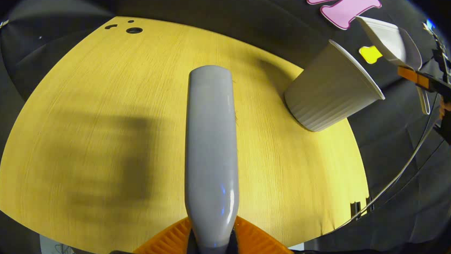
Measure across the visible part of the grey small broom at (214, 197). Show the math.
True span ≈ 3.4 cm
Endpoints: (185, 197), (238, 197)
Span in the image = 238 − 185 = 53 px
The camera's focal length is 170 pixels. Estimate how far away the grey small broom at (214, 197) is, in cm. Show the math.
Depth = focal length × true span ÷ span in the image = 170 × 3.4 ÷ 53 = 10.9 cm
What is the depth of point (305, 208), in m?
0.323
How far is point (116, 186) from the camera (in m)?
0.223
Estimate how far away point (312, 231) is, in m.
0.299
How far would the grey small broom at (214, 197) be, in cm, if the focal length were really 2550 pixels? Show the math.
Depth = focal length × true span ÷ span in the image = 2550 × 3.4 ÷ 53 = 163.6 cm
